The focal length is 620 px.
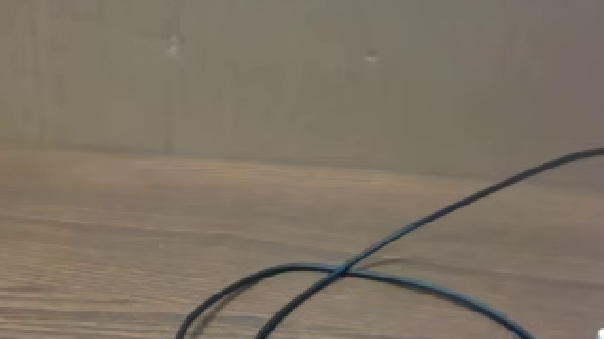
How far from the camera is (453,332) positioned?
1.364 ft

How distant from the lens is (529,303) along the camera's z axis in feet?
1.47

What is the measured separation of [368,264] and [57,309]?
0.23 m

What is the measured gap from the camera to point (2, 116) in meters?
0.65

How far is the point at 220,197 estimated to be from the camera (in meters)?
0.56

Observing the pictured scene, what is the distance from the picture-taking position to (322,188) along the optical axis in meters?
0.59

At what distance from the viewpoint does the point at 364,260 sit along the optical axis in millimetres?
486

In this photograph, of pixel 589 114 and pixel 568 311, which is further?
pixel 589 114

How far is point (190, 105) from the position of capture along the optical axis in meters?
0.63

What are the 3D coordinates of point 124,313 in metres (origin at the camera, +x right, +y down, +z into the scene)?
(-0.120, 0.098, 0.401)

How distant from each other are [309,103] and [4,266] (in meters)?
0.33

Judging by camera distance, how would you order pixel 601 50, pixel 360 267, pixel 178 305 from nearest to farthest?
pixel 178 305 < pixel 360 267 < pixel 601 50

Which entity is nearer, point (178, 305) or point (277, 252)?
point (178, 305)

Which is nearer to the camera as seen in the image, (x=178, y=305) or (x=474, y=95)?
(x=178, y=305)

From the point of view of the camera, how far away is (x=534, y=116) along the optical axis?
1.997 feet

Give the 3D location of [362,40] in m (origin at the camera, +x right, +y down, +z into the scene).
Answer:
(0.053, -0.119, 0.592)

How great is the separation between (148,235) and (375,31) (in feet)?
0.92

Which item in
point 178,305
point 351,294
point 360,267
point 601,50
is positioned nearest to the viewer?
point 178,305

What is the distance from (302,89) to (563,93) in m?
0.23

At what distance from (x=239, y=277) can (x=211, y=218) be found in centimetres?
9.1

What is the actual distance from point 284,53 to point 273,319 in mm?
287

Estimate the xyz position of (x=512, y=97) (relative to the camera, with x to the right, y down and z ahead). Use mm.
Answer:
(185, -65, 603)

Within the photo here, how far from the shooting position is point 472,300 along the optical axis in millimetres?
442
